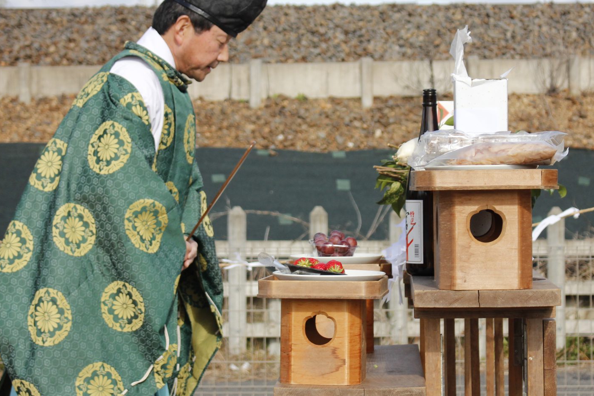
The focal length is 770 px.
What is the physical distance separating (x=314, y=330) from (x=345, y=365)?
7.5 inches

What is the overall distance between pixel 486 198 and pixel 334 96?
43.4ft

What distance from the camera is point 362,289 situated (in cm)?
181

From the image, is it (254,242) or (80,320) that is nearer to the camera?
(80,320)

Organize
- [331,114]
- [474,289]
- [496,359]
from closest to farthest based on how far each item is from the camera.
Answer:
[474,289] → [496,359] → [331,114]

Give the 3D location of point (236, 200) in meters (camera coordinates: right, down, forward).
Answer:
(-0.68, 0.03, 8.87)

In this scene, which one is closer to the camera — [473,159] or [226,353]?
[473,159]

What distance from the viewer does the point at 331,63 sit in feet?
48.5

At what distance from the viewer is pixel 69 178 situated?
183 cm

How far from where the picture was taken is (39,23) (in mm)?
18850

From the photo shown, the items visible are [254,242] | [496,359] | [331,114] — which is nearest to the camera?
[496,359]

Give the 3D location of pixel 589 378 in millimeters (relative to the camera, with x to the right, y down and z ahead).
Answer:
(2017, 1251, 5285)

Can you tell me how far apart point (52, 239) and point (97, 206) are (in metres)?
0.12

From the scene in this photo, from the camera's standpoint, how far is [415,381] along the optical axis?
1850 mm

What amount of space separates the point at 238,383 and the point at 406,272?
129 inches

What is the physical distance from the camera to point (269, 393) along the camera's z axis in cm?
515

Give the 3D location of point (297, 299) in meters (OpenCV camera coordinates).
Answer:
(0.00, 0.24, 1.87)

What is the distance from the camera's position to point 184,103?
207 centimetres

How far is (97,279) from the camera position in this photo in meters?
1.83

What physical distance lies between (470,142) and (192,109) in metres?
0.76

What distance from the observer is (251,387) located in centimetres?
524

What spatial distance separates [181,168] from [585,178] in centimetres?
745

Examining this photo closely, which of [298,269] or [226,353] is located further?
[226,353]
